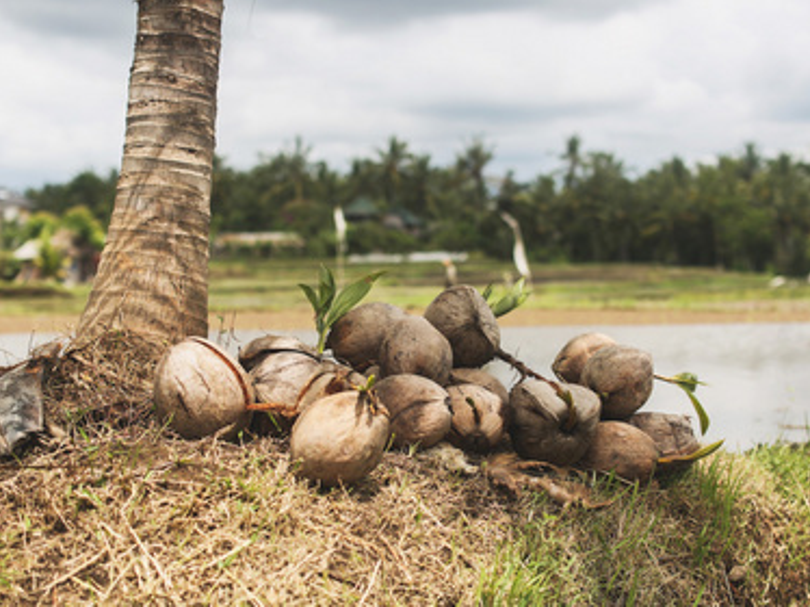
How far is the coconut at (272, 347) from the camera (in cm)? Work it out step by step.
Edges: (238, 360), (310, 346)
Real span ≈ 28.7 cm
Span in pixels = √((310 − 238)² + (360 − 346)²) = 73 px
Focal length ≈ 840 px
Depth = focal length × real span / span in pixels = 840 × 28.7 / 73 = 330.2 cm
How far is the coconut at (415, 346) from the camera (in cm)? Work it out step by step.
Edges: (379, 351), (452, 351)
Real span ≈ 28.2 cm
Span in pixels = 452 − 379 = 73 px
Depth = focal length × real span / span in pixels = 840 × 28.2 / 73 = 324.5 cm
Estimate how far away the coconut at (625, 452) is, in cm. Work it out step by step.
Edges: (592, 442), (657, 460)
Real span ≈ 26.0 cm
Span in pixels = √((657 − 592)² + (460 − 442)²) = 67 px
Depth = focal length × real span / span in pixels = 840 × 26.0 / 67 = 326.0 cm
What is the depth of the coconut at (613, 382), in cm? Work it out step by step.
Edges: (617, 344), (617, 420)
Real span ≈ 30.9 cm
Span in pixels = 420 − 344 = 76 px
Depth = focal length × real span / span in pixels = 840 × 30.9 / 76 = 341.5 cm
